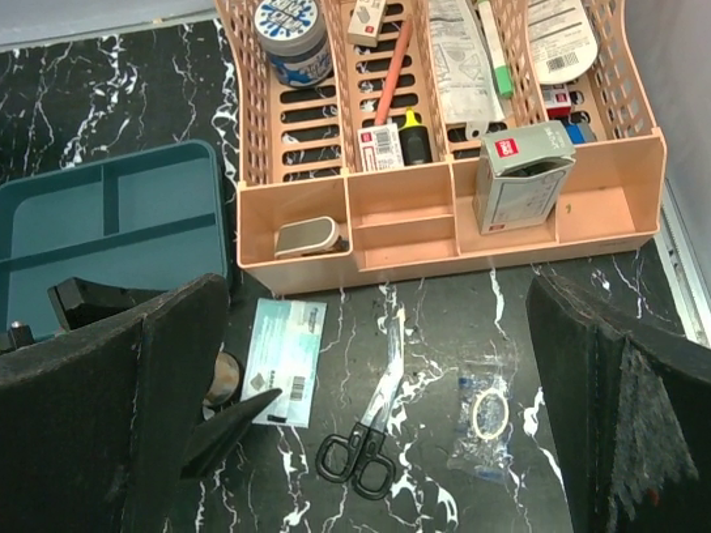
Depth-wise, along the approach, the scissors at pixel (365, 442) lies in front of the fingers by 4.2 cm.
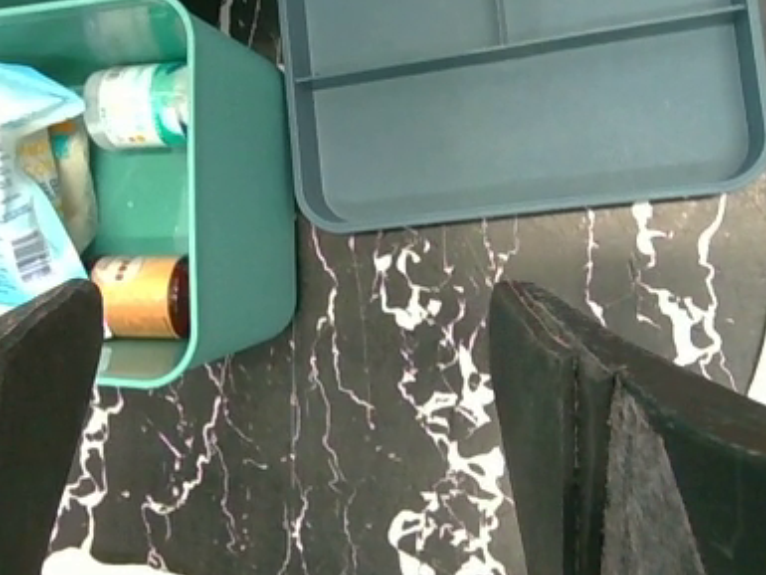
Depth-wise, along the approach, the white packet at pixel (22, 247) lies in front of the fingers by 14.7 cm.
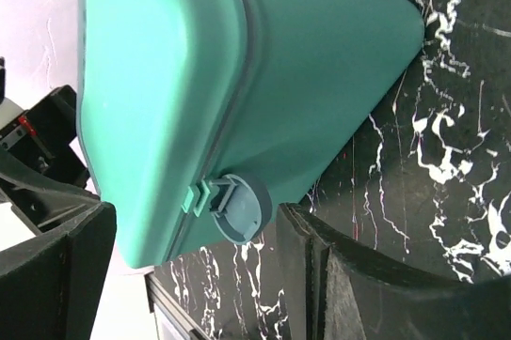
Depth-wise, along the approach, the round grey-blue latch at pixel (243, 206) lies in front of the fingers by 3.3 cm.
